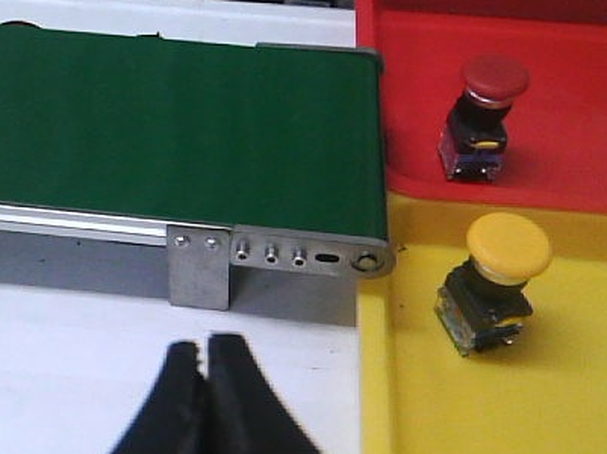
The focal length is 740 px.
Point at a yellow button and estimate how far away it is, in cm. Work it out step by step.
Location: (509, 244)
Opposite edges: (475, 262), (541, 229)
Size in the image = √((541 - 475)² + (262 - 229)²) = 74 px
True size ≈ 3.6 cm
Depth = focal length × true size / size in the image = 740 × 3.6 / 74 = 36.0 cm
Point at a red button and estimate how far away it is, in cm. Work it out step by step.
Location: (498, 77)
Opposite edges: (465, 79), (529, 79)
Size in the image = 529 - 465 = 64 px
True size ≈ 3.5 cm
Depth = focal length × true size / size in the image = 740 × 3.5 / 64 = 40.5 cm
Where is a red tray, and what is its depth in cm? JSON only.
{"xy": [600, 123], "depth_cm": 51.6}
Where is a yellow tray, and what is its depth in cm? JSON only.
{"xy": [535, 453], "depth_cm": 35.8}
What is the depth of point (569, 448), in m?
0.360
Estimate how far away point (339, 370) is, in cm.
39.0
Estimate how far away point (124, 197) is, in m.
0.382
